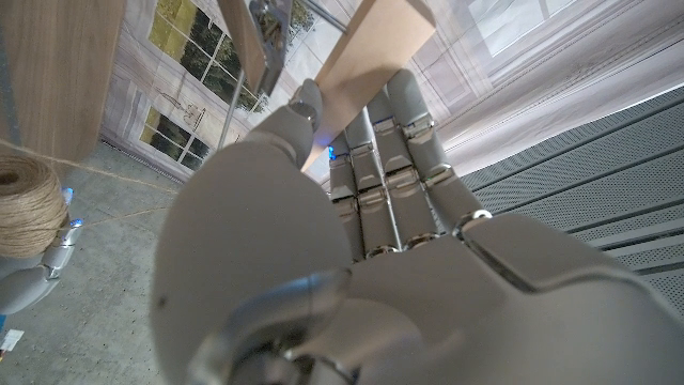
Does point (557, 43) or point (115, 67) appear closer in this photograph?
point (557, 43)

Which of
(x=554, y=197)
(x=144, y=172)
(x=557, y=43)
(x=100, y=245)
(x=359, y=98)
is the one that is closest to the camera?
(x=359, y=98)

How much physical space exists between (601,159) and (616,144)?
0.078m

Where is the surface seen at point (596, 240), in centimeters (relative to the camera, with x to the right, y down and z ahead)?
(110.5, 16.3, 101.1)

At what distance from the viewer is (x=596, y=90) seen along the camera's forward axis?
19.05 inches

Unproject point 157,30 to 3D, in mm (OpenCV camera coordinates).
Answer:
(-404, -347, 534)

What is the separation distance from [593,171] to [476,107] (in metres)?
1.050

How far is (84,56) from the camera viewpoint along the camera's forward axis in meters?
0.487

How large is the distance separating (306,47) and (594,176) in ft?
4.655

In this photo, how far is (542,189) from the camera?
4.084 feet

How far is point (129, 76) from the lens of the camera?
2.060 ft

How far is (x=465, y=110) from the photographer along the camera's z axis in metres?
0.570

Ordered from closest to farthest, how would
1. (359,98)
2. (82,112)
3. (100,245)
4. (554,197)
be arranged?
(359,98), (82,112), (100,245), (554,197)

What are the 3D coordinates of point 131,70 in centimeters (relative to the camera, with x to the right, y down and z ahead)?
(-52.9, -30.4, 61.3)

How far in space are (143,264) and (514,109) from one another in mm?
1157

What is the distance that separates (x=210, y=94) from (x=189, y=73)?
0.194 ft

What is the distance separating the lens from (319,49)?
1.677 ft

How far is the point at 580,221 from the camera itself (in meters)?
1.078

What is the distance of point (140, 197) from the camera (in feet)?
2.847

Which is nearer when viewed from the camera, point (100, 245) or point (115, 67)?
point (115, 67)

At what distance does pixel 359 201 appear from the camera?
0.121 metres

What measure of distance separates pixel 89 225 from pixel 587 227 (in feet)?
6.262

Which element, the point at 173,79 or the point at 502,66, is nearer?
the point at 502,66
